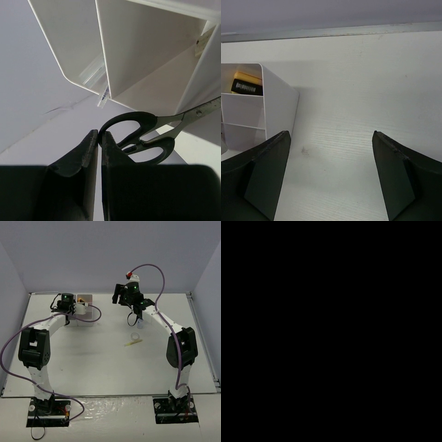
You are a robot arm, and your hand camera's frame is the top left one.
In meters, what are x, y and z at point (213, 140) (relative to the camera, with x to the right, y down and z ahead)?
(0.078, 0.022, 0.136)

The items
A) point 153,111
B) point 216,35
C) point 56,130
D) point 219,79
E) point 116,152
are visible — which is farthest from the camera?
point 56,130

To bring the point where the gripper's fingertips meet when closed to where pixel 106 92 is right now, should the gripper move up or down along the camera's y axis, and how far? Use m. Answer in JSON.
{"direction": "up", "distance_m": 0.035}

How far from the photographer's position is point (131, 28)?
0.12 meters

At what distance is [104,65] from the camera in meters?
0.15

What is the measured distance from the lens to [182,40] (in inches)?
6.73

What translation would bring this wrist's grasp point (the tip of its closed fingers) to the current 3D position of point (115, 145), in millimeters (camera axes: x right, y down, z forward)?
(11, 1, -42)

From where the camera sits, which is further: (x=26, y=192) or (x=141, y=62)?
(x=141, y=62)

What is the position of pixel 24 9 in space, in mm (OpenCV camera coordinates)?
(-127, -149, 265)

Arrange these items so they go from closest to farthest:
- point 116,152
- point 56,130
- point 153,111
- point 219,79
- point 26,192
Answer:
1. point 26,192
2. point 116,152
3. point 219,79
4. point 153,111
5. point 56,130

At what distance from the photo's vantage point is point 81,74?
15.6 cm

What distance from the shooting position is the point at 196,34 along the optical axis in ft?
0.58

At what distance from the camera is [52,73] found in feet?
1.25

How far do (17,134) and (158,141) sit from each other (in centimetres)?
40.0

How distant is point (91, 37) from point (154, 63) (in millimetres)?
60

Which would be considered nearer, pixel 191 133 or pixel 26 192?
pixel 26 192

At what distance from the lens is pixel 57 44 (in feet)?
0.47

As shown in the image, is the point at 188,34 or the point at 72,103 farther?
the point at 72,103

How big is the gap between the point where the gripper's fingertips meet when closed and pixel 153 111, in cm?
4.8

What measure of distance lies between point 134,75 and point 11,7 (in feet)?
0.72

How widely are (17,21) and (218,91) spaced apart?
0.28 metres

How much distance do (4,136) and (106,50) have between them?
0.40 metres

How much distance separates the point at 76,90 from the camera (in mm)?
471

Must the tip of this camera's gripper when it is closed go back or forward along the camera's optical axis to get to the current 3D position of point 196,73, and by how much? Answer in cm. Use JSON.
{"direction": "back", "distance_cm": 5.5}

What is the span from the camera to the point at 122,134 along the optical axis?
1.504ft

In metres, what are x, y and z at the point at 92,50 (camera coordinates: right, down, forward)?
(-0.015, -0.052, 0.157)

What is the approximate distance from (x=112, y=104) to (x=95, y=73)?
1.154 feet
